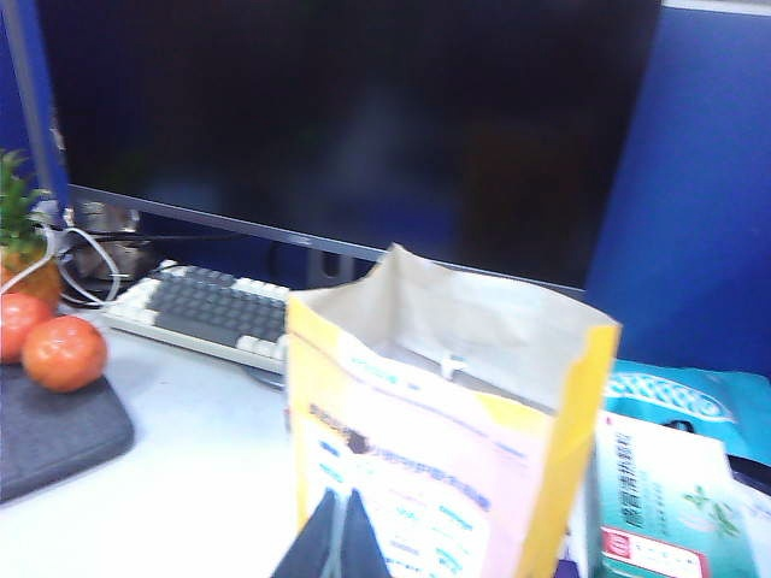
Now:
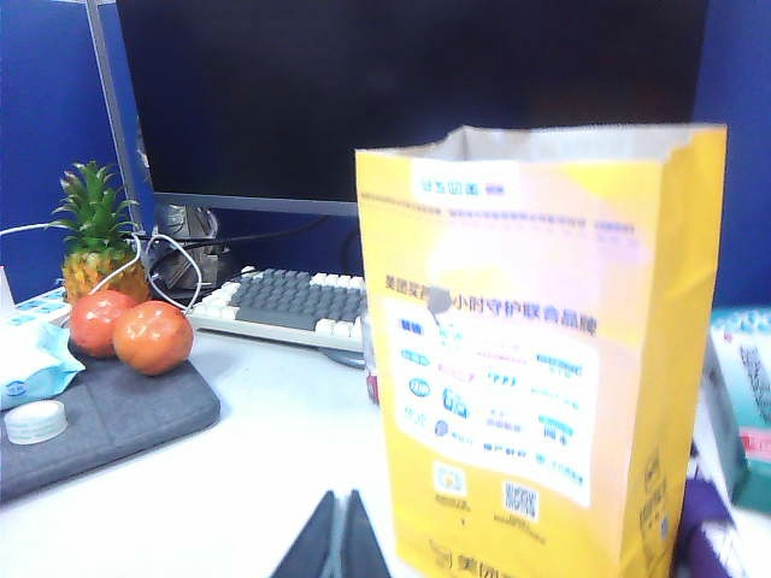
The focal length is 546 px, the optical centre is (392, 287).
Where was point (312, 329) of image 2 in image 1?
[233, 345]
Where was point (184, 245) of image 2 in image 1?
[100, 238]
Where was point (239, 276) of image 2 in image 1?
[159, 272]
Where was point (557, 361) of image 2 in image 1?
[455, 516]
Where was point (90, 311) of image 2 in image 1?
[1, 319]
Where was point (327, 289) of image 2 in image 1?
[251, 299]
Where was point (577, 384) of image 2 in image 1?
[470, 538]
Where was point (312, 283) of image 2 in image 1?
[236, 289]
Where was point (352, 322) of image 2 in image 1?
[274, 342]
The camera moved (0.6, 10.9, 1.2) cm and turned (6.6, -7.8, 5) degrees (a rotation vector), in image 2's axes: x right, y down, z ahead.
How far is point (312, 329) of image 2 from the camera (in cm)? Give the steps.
In image 1: (233, 345)
Lens distortion: small
With the camera's turn undone = (233, 345) rotated by (-6.6, 7.8, -5) degrees = (317, 417)
Parallax in y = 417 - 329 = 88 px
Pixels from centre = 417 - 287 = 130 px
Depth = (focal length * move down - pixels from centre * move ahead) / parallax = (546 * 10.9 - 130 * 1.2) / 88 = (5951.4 - 156) / 88 = 5795.4 / 88 = 65.9 cm
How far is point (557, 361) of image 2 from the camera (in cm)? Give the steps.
In image 1: (455, 516)
Lens distortion: small
With the camera's turn undone = (455, 516) rotated by (-6.6, 7.8, -5) degrees = (563, 592)
Parallax in y = 592 - 361 = 231 px
Pixels from centre = 592 - 287 = 305 px
Depth = (focal length * move down - pixels from centre * move ahead) / parallax = (546 * 10.9 - 305 * 1.2) / 231 = (5951.4 - 366) / 231 = 5585.4 / 231 = 24.2 cm
